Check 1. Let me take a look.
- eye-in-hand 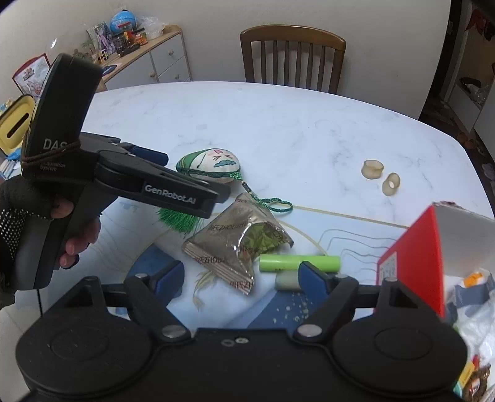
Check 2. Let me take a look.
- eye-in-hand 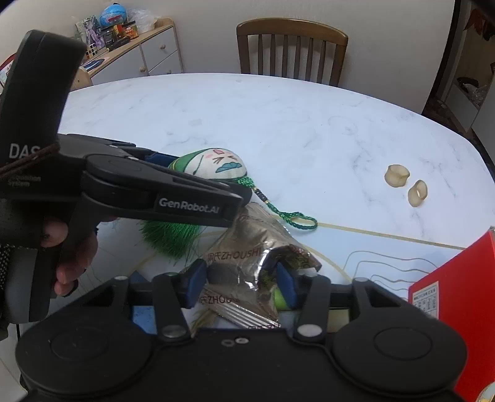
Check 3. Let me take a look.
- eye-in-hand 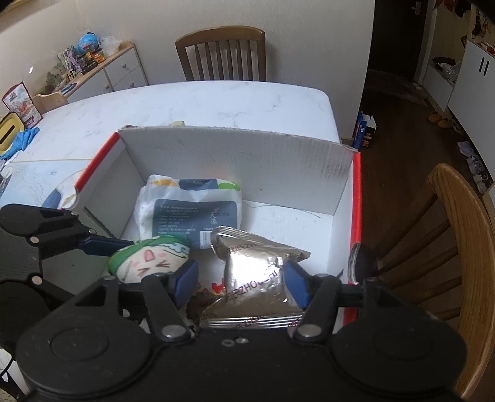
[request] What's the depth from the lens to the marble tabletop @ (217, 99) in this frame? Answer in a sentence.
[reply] In this image, the depth of the marble tabletop @ (217, 99) is roughly 45.9 centimeters.
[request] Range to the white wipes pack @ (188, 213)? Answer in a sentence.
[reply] The white wipes pack @ (188, 213) is at a depth of 22.6 centimeters.
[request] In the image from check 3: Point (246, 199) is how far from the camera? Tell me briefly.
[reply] The depth of point (246, 199) is 29.7 centimeters.
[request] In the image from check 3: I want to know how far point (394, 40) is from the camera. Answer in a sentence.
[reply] The estimated depth of point (394, 40) from the camera is 160.3 centimeters.
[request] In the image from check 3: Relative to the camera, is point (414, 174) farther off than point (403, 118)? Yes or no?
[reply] No.
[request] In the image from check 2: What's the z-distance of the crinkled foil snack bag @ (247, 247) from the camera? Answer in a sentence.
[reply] Seen from the camera, the crinkled foil snack bag @ (247, 247) lies at a depth of 13.8 centimeters.
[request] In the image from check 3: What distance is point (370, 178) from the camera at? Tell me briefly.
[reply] Point (370, 178) lies at roughly 122.7 centimeters from the camera.
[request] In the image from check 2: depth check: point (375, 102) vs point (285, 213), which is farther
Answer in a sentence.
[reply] From the camera's viewpoint, the farther of point (375, 102) and point (285, 213) is point (375, 102).
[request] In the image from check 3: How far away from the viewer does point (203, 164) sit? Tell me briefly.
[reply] The distance between the lens and point (203, 164) is 26.4 centimeters.
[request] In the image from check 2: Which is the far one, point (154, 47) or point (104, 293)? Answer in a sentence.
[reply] Between point (154, 47) and point (104, 293), the one lying at greater depth is point (154, 47).
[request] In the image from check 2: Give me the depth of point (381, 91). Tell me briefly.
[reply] Looking through the camera, point (381, 91) is about 87.6 centimeters away.
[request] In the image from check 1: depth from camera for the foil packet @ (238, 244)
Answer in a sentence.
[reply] Looking through the camera, the foil packet @ (238, 244) is about 19.6 centimeters away.
